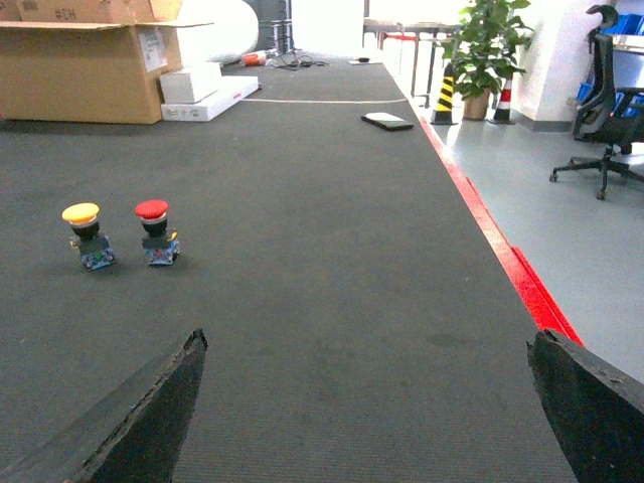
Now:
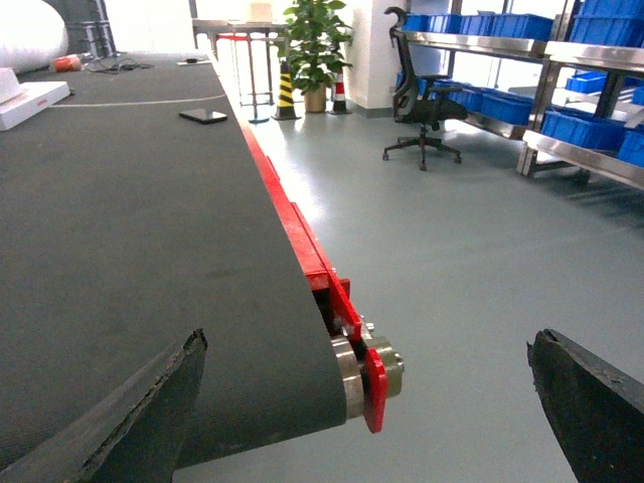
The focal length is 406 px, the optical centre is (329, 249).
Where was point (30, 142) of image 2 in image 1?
[226, 135]
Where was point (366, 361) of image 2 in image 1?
out of view
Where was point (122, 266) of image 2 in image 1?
[326, 301]
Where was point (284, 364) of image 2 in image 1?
out of view
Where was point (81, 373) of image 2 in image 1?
[295, 455]
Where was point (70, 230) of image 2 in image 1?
[268, 243]
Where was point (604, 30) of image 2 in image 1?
out of view
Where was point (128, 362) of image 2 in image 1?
[349, 454]
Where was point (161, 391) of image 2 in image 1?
on the gripper
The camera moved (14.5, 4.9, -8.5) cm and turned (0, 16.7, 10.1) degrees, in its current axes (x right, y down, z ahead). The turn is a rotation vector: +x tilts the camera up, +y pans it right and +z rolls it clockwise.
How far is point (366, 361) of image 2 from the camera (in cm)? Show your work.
Match in image 1: out of view, so can't triangulate
Depth by eye ~ 40.9 cm
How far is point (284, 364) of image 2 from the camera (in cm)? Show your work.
Match in image 1: out of view, so can't triangulate
Depth by eye ~ 38.9 cm
